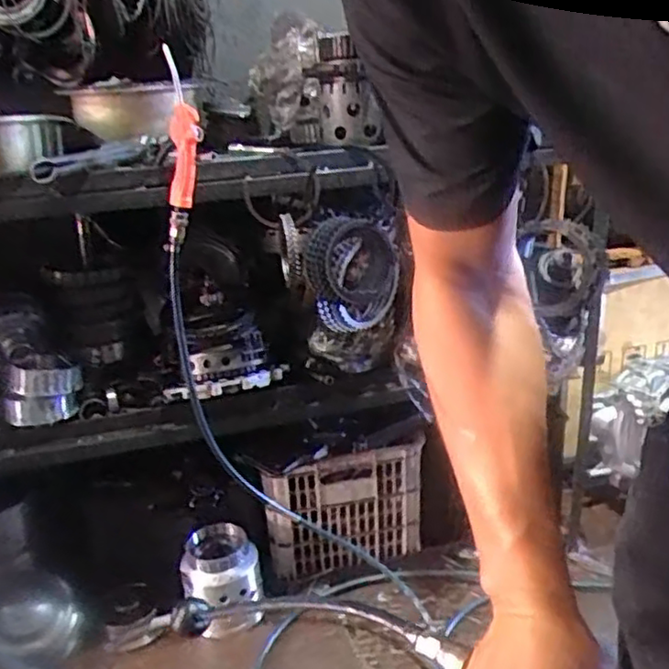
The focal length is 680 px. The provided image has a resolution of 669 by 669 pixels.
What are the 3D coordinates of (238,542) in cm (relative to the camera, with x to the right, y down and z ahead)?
(-19.4, 42.1, 137.5)

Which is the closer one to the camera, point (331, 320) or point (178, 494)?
point (331, 320)

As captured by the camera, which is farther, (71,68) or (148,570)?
(71,68)

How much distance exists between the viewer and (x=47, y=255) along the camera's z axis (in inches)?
44.33

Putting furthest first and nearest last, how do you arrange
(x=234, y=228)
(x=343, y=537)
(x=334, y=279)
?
(x=343, y=537)
(x=234, y=228)
(x=334, y=279)

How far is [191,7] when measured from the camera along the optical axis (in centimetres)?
156.4

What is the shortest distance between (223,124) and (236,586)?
3.178 feet

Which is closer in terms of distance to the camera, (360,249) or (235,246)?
(360,249)

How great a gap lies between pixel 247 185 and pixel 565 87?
83.5 cm

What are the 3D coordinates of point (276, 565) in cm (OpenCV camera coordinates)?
(-12.0, 47.7, 139.7)

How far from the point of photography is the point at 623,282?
1.61m

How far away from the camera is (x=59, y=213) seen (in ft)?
3.71

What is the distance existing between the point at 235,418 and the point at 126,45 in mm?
888

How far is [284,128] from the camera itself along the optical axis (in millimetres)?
1489

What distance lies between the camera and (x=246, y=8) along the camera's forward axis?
165.6 centimetres

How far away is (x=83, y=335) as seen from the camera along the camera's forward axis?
1153mm

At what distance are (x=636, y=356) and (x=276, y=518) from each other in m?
0.92

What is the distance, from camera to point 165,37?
1505 millimetres

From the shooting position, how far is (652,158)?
295 millimetres

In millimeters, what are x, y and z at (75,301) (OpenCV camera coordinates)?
(-446, -58, 1169)

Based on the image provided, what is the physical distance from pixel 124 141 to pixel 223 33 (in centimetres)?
46.6

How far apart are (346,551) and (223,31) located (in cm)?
122.5

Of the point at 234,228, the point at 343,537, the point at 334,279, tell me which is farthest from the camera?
the point at 343,537
